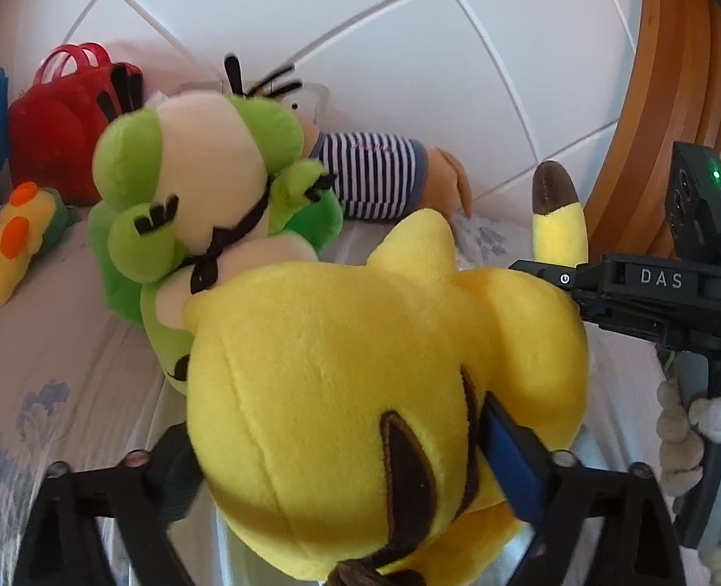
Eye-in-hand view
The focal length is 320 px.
farther of pixel (204, 57) and pixel (119, 420):
Pixel (204, 57)
distance to pixel (507, 289) minus distance to pixel (280, 292):
2.0 inches
pixel (249, 243) distance from lens:
7.2 inches
point-to-point distance pixel (285, 353)–pixel (119, 420):
7.5 inches
dist pixel (507, 289) to pixel (411, 296):
2.5 inches
depth reading for pixel (285, 353):
3.0 inches
